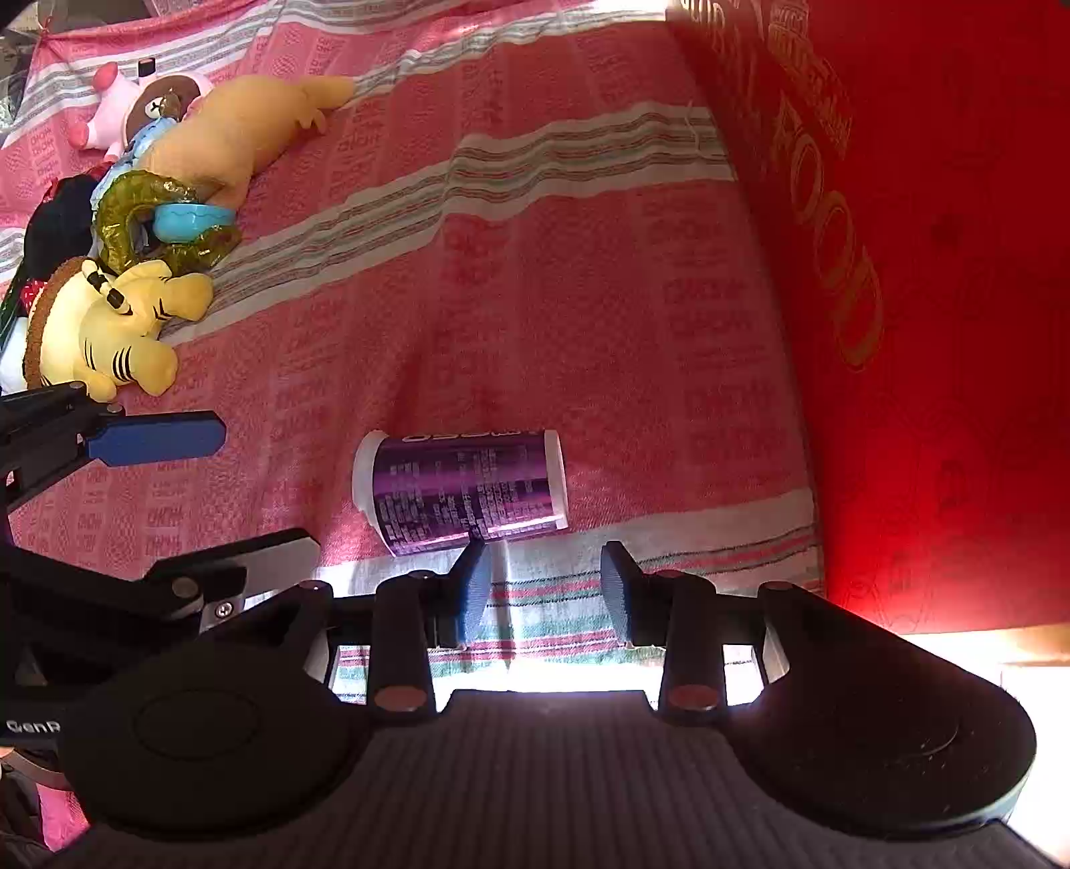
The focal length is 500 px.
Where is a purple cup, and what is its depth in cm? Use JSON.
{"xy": [429, 493], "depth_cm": 16.1}
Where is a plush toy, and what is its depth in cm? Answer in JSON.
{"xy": [239, 128], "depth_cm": 29.8}
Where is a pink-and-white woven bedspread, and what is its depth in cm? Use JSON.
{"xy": [514, 236], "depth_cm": 24.9}
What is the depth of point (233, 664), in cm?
5.4
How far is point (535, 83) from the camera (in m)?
0.32
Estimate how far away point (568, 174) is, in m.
0.26
